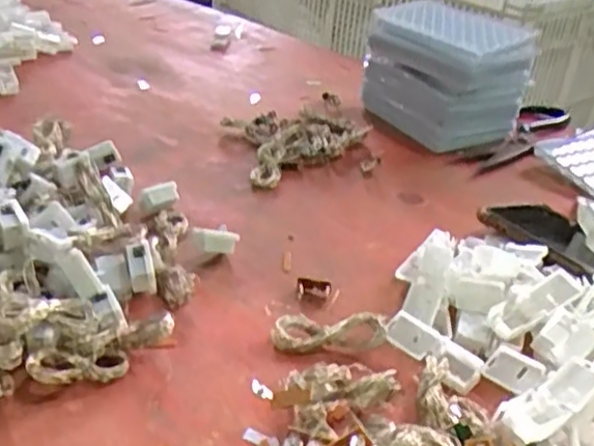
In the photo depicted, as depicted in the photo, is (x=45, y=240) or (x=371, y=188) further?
(x=371, y=188)

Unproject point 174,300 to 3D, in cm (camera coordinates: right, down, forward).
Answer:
(-7.2, 4.5, 39.4)

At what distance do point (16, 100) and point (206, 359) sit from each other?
406 mm

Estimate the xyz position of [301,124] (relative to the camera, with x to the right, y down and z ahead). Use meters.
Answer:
(0.004, -0.092, 0.632)

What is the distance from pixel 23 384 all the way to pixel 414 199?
1.078 feet

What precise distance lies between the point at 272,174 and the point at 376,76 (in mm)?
205

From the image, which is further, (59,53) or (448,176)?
(59,53)

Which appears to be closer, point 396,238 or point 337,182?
point 396,238

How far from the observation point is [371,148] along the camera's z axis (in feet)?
1.977

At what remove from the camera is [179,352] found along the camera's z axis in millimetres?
366

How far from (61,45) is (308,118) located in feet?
1.099

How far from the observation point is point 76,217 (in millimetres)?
440

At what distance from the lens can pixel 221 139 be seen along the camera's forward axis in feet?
1.979

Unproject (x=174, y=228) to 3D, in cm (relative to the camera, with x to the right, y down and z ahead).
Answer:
(-8.4, 0.4, 45.9)

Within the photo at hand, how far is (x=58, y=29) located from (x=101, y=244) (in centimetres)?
52.4

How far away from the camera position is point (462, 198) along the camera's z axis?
557mm

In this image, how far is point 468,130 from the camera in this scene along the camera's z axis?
619 mm

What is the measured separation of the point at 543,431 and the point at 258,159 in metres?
0.327

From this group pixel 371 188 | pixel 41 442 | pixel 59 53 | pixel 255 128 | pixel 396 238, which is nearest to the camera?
pixel 41 442

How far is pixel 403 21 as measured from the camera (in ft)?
2.157

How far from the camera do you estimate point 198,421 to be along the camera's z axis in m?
0.325

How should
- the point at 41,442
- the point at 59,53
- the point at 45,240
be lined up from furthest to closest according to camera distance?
the point at 59,53, the point at 45,240, the point at 41,442

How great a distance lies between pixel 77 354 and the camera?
1.106 ft
